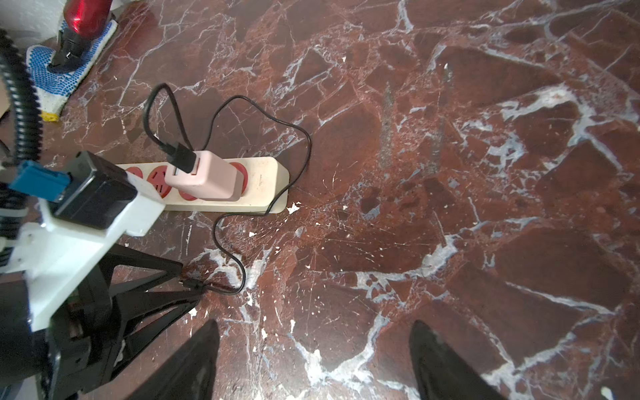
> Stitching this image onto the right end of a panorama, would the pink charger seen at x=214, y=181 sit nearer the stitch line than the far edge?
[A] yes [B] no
[A]
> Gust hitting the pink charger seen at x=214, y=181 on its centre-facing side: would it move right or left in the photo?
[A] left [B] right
[A]
